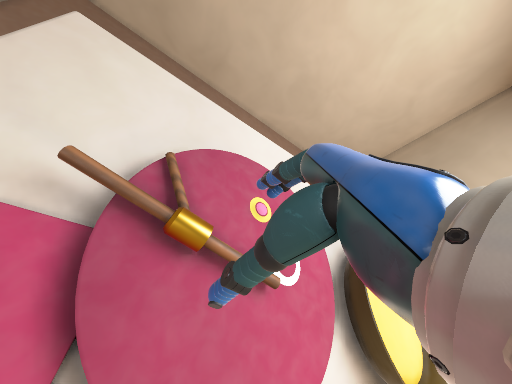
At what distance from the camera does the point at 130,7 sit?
1.518 m

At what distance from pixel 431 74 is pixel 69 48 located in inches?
97.46

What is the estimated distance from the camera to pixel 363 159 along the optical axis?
0.276 feet

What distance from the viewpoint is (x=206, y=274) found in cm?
35.9

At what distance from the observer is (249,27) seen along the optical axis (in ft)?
5.089

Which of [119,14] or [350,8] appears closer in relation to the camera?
[350,8]

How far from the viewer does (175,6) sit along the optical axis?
148.9 centimetres

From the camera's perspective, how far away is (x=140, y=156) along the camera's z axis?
436 mm

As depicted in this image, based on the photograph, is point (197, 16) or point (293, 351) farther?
point (197, 16)

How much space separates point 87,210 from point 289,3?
1.887m

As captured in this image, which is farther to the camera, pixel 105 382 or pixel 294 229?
pixel 105 382

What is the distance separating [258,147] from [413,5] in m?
1.753

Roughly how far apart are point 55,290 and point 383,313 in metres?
0.828

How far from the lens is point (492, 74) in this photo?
1.658 m

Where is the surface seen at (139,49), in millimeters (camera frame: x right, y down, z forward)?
(-977, -1194, 1589)

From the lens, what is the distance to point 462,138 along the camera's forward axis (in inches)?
73.15

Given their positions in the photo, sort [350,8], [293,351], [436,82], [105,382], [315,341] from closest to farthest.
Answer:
[105,382], [293,351], [315,341], [350,8], [436,82]

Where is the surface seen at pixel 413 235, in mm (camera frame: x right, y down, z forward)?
(41, 11, 50)

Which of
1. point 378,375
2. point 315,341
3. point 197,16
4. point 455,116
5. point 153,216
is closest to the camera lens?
point 153,216

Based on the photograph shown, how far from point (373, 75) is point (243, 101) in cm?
125.8

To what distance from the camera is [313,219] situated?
3.23 inches

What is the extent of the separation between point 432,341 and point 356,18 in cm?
209.1

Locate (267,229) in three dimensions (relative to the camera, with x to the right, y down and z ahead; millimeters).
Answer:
(6, 20, 102)
